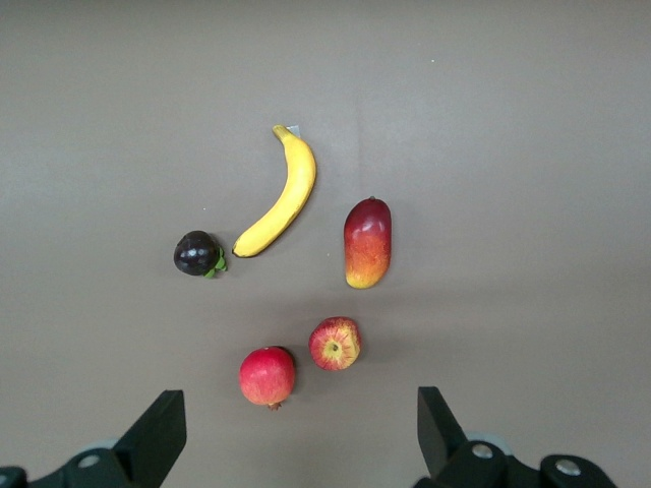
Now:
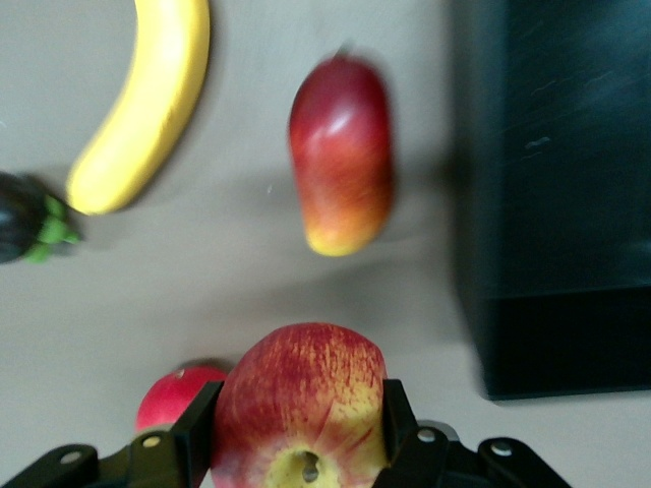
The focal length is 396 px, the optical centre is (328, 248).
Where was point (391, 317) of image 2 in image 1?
[384, 331]
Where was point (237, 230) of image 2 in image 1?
[309, 273]
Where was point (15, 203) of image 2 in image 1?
[209, 246]
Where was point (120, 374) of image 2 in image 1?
[224, 352]
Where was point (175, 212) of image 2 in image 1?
[278, 261]
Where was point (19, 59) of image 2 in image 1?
[223, 183]
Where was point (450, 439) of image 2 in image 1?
on the gripper
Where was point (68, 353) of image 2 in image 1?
[198, 336]
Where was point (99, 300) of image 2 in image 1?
[225, 305]
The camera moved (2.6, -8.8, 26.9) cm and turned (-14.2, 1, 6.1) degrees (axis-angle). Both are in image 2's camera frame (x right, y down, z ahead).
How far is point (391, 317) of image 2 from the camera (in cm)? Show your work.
In image 1: (384, 331)
Lens distortion: small
Corrected for the turn = (384, 331) rotated by (14.2, -1, -6.1) degrees = (379, 226)
Shift in y = 226 - 317 = -91 px
Pixels from centre = 226 - 248 = -22 px
Depth = (focal length * move down - pixels from centre * move ahead) / shift = (396 * (-8.8) - (-22) * 26.9) / (-91) = (-3484.8 - (-591.8)) / (-91) = -2893 / (-91) = 31.8 cm
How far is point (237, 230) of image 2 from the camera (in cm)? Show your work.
In image 1: (309, 273)
Lens distortion: small
Corrected for the turn = (309, 273) rotated by (14.2, -1, -6.1) degrees = (299, 176)
Shift in x = 299 - 237 = 62 px
Pixels from centre = 299 - 328 = -29 px
Depth = (focal length * move right - pixels from centre * move ahead) / shift = (396 * 2.6 - (-29) * 26.9) / 62 = (1029.6 - (-780.1)) / 62 = 1809.7 / 62 = 29.2 cm
